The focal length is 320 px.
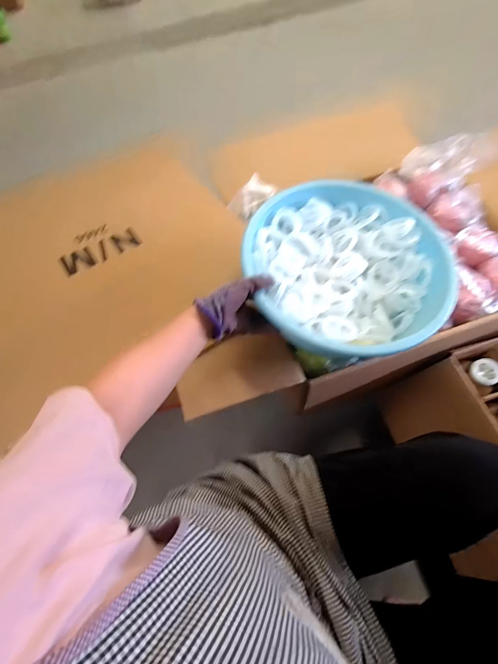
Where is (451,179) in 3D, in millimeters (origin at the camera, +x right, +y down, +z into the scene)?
(477, -359, 761)

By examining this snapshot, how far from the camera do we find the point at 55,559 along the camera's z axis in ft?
0.557

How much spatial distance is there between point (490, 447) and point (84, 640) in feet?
1.443

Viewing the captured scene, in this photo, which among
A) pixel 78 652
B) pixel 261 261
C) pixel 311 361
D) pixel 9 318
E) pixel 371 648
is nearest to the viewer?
pixel 78 652

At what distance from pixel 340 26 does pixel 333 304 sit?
1.530 metres

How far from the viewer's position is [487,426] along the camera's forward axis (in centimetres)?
61.0

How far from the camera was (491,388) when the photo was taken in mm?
686

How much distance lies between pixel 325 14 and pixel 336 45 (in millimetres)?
136

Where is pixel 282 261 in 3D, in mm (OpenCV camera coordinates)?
(61, -128, 588)

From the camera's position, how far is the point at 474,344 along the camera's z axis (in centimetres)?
69.5

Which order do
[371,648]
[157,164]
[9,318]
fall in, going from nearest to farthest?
[371,648] < [9,318] < [157,164]

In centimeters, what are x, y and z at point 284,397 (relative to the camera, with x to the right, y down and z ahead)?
(9.8, 17.8, 88.4)

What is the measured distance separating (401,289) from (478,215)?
33.2 centimetres

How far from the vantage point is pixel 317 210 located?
24.78 inches

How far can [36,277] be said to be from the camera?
0.777m

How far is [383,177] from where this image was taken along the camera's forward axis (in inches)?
31.83

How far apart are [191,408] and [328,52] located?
1674mm

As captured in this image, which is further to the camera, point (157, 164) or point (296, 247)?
point (157, 164)

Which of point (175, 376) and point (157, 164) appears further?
point (157, 164)

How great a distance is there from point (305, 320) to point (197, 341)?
0.670 feet

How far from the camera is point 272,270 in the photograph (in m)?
0.570

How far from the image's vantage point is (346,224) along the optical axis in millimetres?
636
